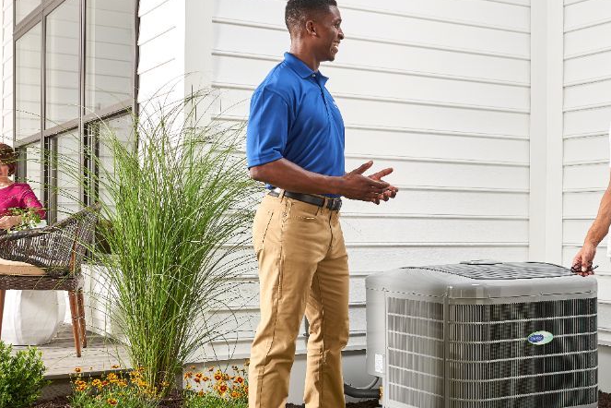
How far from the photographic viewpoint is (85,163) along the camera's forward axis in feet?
17.8

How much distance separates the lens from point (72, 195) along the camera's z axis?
15.5 feet

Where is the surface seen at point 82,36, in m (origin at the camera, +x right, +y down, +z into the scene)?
(-1.41, -1.05, 5.70)

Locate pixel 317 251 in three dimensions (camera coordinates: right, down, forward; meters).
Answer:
(0.04, 0.16, 2.89)

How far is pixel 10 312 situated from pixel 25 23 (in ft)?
10.0

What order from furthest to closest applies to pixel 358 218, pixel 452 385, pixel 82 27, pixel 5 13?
pixel 5 13, pixel 82 27, pixel 358 218, pixel 452 385

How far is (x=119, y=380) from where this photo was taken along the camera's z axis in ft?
12.0

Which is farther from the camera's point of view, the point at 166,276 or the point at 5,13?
the point at 5,13

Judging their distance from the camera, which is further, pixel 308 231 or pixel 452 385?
pixel 452 385

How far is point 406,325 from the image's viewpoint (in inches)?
150

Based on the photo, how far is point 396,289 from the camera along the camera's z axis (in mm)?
3875

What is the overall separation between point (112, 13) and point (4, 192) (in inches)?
55.0

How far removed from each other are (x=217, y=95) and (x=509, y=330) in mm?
1719

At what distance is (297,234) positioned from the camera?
9.35 ft

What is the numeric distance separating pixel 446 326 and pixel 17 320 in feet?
8.30

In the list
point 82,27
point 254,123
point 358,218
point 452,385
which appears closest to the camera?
point 254,123

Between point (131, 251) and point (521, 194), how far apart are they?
2422 mm

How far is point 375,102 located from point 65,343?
2193 mm

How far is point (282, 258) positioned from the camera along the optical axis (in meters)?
2.84

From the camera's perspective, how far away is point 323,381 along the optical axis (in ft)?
10.2

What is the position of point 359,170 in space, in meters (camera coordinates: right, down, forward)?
(0.18, -0.11, 2.89)

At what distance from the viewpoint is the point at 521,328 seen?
3.59 metres

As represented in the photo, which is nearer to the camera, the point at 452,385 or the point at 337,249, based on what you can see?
the point at 337,249
